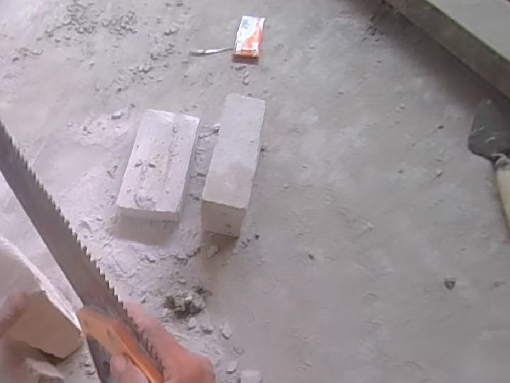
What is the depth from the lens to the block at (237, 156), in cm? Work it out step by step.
Edges: (249, 97), (217, 233)
True span across the line of sight ≈ 21.8 cm
Apparent span = sqrt((249 - 217)^2 + (233 - 97)^2) = 140 px
Focal length ≈ 420 px
Distance from the camera = focal length * true span / apparent span = 420 * 21.8 / 140 = 65.4 cm
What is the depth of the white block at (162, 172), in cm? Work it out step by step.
Edges: (168, 111), (146, 219)
True span across the line of sight ≈ 18.3 cm
Apparent span = sqrt((168 - 146)^2 + (219 - 111)^2) = 110 px
Distance from the camera = focal length * true span / apparent span = 420 * 18.3 / 110 = 69.9 cm
